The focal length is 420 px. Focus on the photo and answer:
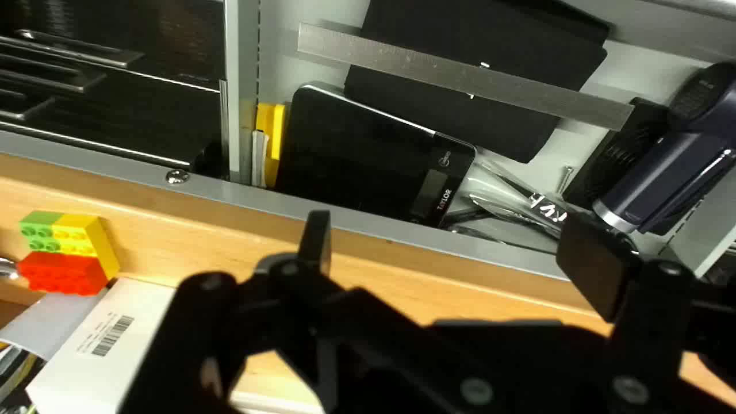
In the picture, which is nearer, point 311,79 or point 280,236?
point 280,236

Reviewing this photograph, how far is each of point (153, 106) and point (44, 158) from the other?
0.423 feet

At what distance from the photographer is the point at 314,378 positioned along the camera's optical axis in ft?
0.338

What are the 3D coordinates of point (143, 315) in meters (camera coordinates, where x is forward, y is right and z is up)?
(0.391, -0.210, -0.100)

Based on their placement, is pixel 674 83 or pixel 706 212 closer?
pixel 674 83

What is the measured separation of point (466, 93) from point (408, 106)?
5.6 centimetres

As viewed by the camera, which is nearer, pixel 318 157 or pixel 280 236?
pixel 280 236

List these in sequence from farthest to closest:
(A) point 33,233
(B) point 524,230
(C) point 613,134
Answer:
1. (B) point 524,230
2. (C) point 613,134
3. (A) point 33,233

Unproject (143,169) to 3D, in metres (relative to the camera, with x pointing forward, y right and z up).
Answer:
(0.419, -0.225, 0.039)

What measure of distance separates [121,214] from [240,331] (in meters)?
0.327

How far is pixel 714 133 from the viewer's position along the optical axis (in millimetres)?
364

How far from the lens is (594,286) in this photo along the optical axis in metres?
0.136

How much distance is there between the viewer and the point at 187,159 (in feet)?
1.414

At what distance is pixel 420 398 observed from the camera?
0.235 ft

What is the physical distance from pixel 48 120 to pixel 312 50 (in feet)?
0.950

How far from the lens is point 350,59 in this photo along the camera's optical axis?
390mm

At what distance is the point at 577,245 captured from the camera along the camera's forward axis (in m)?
0.148

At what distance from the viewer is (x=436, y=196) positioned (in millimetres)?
470

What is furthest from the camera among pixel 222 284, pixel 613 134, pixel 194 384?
pixel 613 134

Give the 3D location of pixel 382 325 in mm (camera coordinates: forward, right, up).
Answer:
(85, 3, -24)

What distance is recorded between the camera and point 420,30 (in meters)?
0.368

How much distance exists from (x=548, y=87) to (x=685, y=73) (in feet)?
0.422

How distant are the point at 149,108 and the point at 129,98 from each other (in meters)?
0.032
